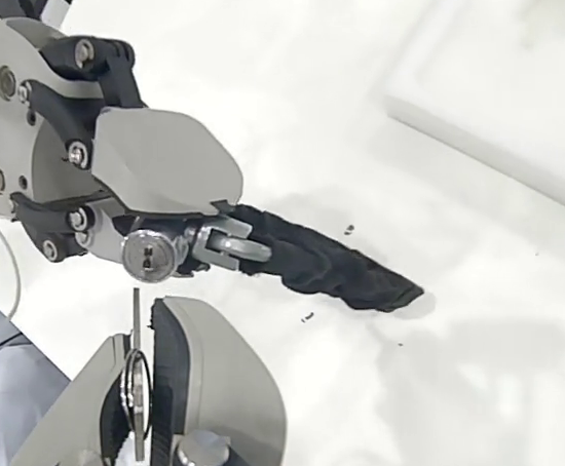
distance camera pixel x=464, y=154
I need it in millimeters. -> 446 mm
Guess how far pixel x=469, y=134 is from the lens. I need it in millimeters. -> 410 mm
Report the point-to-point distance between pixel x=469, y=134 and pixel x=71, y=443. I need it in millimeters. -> 385 mm
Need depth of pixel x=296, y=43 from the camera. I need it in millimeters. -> 520 mm
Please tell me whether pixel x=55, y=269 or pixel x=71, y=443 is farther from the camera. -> Pixel x=55, y=269
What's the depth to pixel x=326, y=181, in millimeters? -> 479 mm
